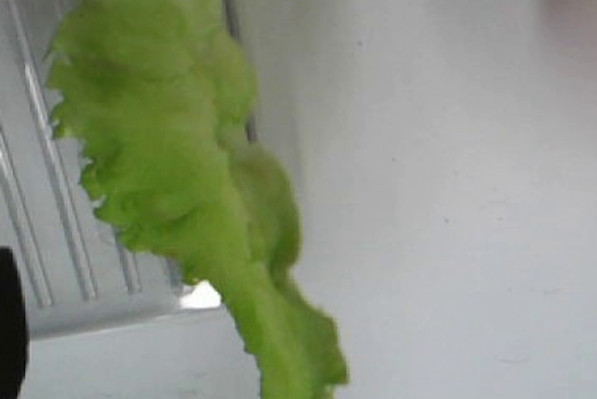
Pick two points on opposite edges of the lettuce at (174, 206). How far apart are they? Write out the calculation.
Actual size ~ 4.4 cm
Endpoints: (110, 227), (284, 171)
Size in the image = sqrt((284 - 110)**2 + (227 - 171)**2) = 183 px
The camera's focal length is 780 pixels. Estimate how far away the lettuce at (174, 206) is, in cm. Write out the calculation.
Distance from the camera = focal length * actual size / size in the image = 780 * 4.4 / 183 = 18.8 cm
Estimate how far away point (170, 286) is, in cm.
20.0
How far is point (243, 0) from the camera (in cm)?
17.5
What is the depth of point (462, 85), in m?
0.189
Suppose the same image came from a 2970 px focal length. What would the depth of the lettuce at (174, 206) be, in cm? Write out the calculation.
Distance from the camera = focal length * actual size / size in the image = 2970 * 4.4 / 183 = 71.4 cm
